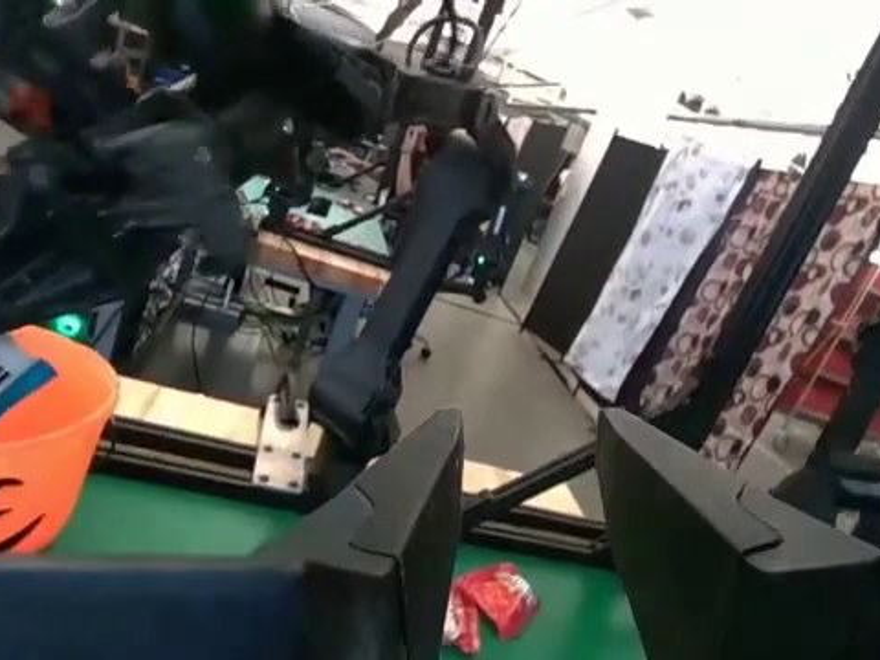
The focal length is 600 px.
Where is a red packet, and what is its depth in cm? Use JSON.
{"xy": [497, 587], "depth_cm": 58.8}
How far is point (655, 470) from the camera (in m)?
0.079
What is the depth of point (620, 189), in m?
3.934
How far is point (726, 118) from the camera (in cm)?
450.4
